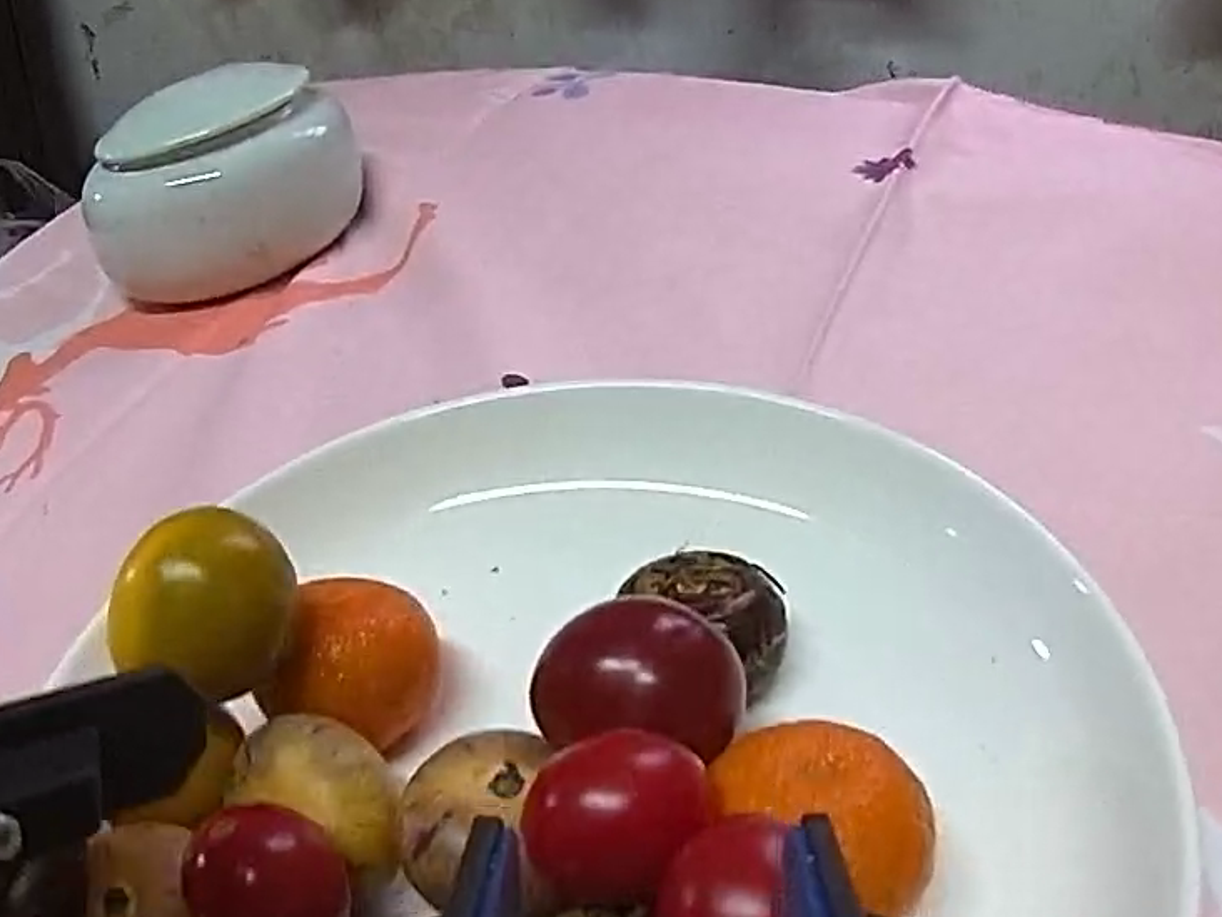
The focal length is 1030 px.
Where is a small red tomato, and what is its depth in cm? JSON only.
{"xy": [638, 662], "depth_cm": 18.9}
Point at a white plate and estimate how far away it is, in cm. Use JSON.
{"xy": [944, 623], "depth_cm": 23.9}
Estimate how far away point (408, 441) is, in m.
0.279
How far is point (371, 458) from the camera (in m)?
0.277
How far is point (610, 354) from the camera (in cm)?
35.0
